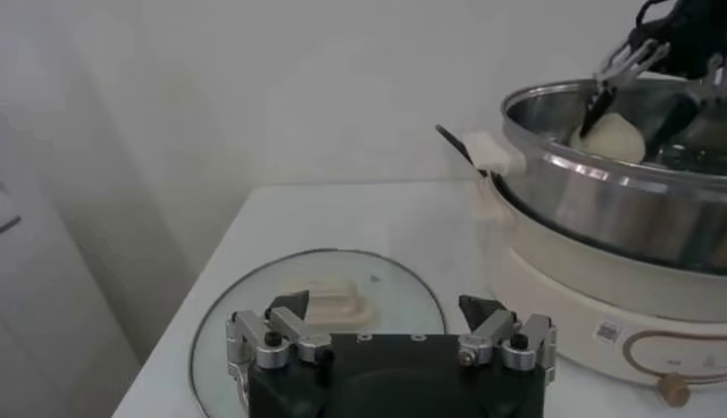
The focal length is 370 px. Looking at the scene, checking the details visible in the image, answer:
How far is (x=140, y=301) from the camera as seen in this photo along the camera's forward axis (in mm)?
902

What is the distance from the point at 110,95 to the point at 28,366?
0.449 meters

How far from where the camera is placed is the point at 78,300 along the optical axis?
0.641 meters

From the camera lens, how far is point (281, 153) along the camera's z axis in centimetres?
70.3

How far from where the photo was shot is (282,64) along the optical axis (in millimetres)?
623

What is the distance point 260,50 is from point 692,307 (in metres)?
0.637

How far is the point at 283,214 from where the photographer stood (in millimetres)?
646

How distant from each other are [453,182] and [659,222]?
45.4cm

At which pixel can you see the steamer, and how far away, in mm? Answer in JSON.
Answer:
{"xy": [613, 203], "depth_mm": 290}

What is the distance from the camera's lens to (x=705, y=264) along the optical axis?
0.276 m

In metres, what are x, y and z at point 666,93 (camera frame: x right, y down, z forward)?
(0.363, -0.141, 0.446)

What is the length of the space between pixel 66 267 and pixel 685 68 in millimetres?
882

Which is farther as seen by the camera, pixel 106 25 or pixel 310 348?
pixel 106 25

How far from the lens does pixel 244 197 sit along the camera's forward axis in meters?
0.750

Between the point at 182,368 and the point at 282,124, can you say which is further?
the point at 282,124

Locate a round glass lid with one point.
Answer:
(317, 295)

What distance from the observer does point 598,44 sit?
0.593m

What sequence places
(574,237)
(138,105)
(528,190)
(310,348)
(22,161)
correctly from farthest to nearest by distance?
(138,105) > (22,161) > (528,190) > (574,237) > (310,348)

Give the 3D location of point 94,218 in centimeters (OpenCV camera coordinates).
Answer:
(-57.2, 1.7, 78.2)
